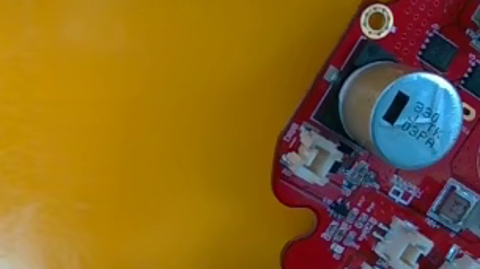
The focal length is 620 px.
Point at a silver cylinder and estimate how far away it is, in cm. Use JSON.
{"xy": [397, 114], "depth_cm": 9.6}
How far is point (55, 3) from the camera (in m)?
0.11
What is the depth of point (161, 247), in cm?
13.1
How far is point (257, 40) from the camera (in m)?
0.12
